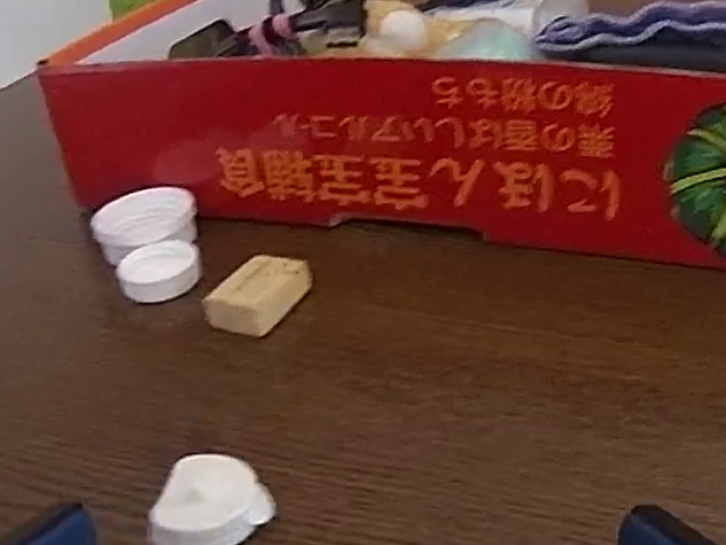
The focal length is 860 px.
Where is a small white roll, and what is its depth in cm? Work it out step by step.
Position in the image: (207, 503)
Endpoints: (153, 505), (275, 505)
Size in the image = 275 - 153 = 122 px
Real size ≈ 3.0 cm
Distance from the camera = focal length × real size / size in the image = 860 × 3.0 / 122 = 21.1 cm
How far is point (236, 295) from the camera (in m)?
0.27
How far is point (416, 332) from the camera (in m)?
0.26
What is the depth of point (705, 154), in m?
0.25
